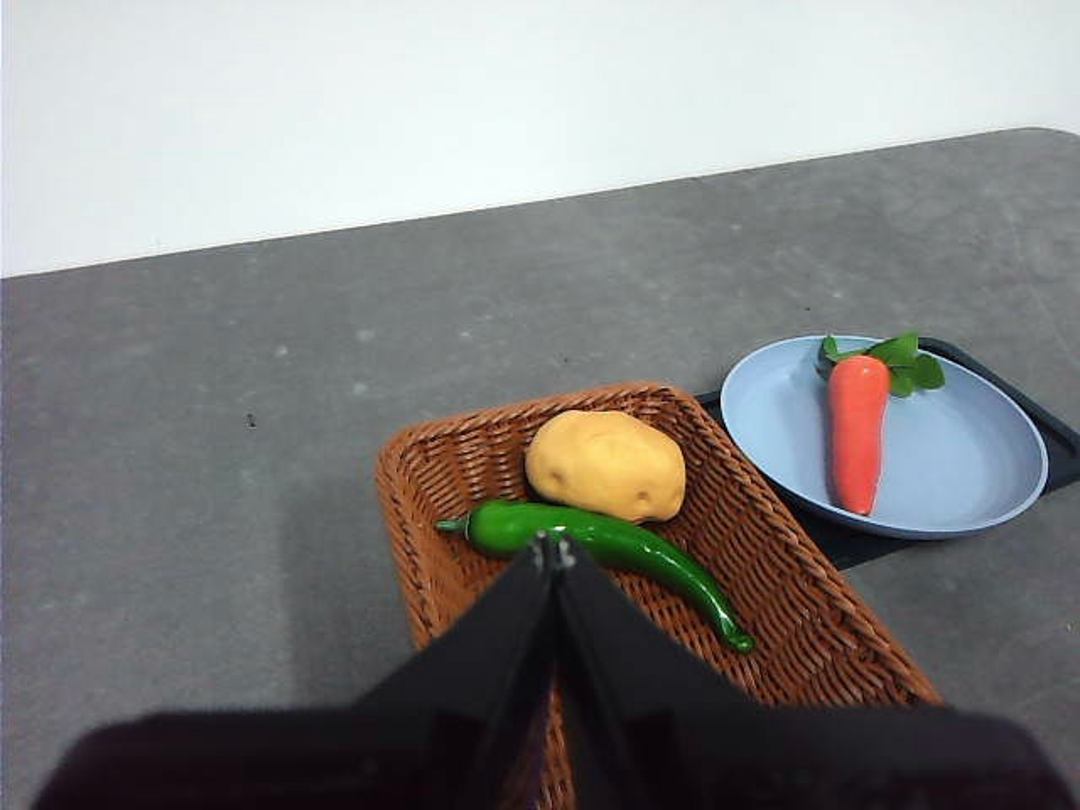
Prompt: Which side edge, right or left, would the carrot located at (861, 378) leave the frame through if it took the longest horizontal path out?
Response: left

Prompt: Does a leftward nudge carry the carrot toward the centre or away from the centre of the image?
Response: toward the centre

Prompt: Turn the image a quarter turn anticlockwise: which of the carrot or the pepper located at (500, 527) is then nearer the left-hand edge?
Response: the carrot

